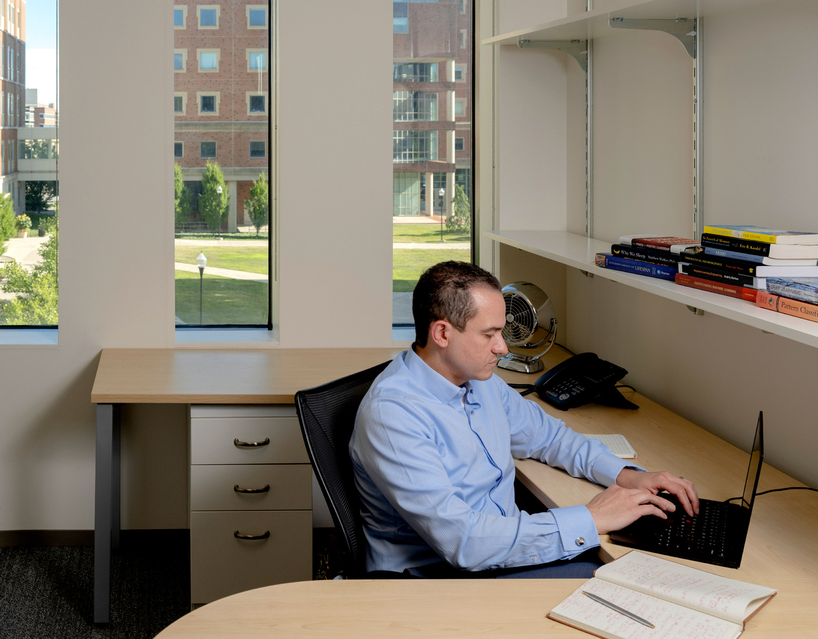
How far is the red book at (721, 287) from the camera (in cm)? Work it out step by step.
Endpoints: (675, 278), (756, 296)
Physical span ~ 17.9 cm
Apparent span = sqrt((756 - 675)**2 + (296 - 278)**2) = 83 px
Focal length ~ 740 px
Distance from the camera = focal length * physical span / apparent span = 740 * 17.9 / 83 = 159.6 cm
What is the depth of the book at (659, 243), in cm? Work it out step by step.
Endpoints: (621, 236), (690, 246)
Physical span ~ 17.7 cm
Apparent span = sqrt((690 - 621)**2 + (246 - 236)**2) = 70 px
Distance from the camera = focal length * physical span / apparent span = 740 * 17.7 / 70 = 187.1 cm
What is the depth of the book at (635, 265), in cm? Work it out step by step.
Endpoints: (595, 258), (675, 275)
Physical span ~ 21.2 cm
Apparent span = sqrt((675 - 595)**2 + (275 - 258)**2) = 82 px
Distance from the camera = focal length * physical span / apparent span = 740 * 21.2 / 82 = 191.3 cm
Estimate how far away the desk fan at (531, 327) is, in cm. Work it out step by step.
Endpoints: (531, 283), (526, 373)
Physical span ~ 33.3 cm
Apparent span = sqrt((531 - 526)**2 + (373 - 283)**2) = 90 px
Distance from the camera = focal length * physical span / apparent span = 740 * 33.3 / 90 = 273.8 cm
